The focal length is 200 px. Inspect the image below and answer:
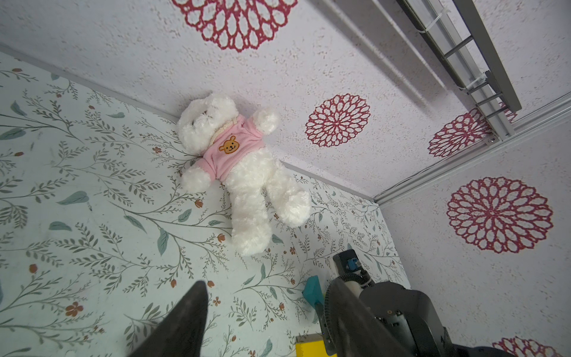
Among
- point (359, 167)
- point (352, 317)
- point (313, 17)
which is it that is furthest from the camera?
point (359, 167)

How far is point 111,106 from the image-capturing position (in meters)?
0.37

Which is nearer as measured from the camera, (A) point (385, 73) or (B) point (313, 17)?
(B) point (313, 17)

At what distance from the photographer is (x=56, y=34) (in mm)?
334

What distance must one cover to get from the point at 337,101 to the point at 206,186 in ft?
1.16

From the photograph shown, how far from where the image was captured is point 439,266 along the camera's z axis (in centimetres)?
64.2

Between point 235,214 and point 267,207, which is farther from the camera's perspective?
point 267,207

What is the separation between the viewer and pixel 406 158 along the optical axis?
65.5cm

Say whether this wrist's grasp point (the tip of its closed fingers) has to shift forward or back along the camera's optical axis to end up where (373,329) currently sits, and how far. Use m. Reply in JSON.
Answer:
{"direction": "back", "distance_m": 0.030}

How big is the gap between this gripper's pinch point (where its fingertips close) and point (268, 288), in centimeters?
31.2

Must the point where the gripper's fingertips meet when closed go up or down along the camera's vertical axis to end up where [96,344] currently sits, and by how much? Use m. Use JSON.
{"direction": "down", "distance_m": 0.129}

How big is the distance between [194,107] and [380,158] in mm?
569

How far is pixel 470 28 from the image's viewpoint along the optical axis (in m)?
0.25

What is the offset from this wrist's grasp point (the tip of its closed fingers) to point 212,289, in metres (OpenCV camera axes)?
(-0.095, 0.119, 0.224)

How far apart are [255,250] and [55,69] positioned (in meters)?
0.46

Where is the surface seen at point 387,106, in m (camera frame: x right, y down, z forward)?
(0.290, -0.164, 0.498)

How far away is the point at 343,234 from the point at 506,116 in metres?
0.50

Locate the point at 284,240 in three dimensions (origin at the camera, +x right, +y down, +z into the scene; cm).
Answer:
(2.7, 13.3, 44.4)

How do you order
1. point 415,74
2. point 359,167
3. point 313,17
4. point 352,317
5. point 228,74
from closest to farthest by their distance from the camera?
point 352,317
point 313,17
point 228,74
point 415,74
point 359,167

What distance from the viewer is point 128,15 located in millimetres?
322

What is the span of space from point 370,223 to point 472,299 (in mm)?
314

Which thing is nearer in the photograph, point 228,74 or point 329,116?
point 228,74

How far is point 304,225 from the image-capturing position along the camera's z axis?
501 millimetres

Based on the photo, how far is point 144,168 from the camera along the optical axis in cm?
35.0

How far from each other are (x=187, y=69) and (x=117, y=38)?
0.380 feet

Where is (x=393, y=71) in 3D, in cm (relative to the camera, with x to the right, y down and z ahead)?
(26.5, -21.4, 43.1)

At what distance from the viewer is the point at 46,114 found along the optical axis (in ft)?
1.01
